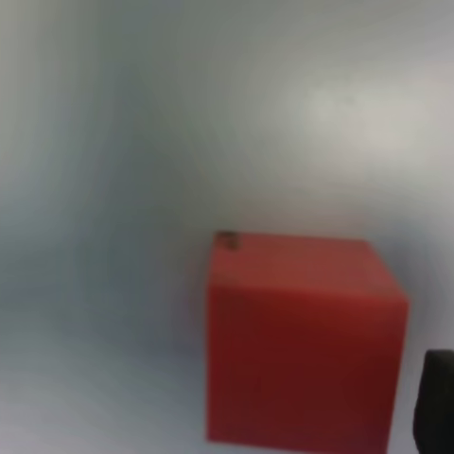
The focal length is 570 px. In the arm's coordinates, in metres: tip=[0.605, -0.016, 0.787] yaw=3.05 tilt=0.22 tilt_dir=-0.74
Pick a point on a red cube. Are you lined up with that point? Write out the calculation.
Red cube: at (301, 345)
Going straight down, the gripper lands at: (203, 370)
Gap right in the image ≈ 0.020 m
Gap up in the image ≈ 0.008 m
Image right, in the arm's axes = (cos(yaw), sin(yaw)) = (cos(3.05), sin(3.05)) = (-0.996, 0.091)
Image up, in the arm's axes = (-sin(yaw), cos(yaw)) = (-0.091, -0.996)
Move = gap right * image right + gap up * image up = 0.020 * (-0.996, 0.091) + 0.008 * (-0.091, -0.996) = (-0.021, -0.006) m
New position = tip + move = (0.605, -0.016) + (-0.021, -0.006) = (0.584, -0.022) m
Distance to move = sqrt((-0.021)^2 + (-0.006)^2) = 0.022 m
Lined up (within 0.02 m)? 0.022 >= 0.02, so no
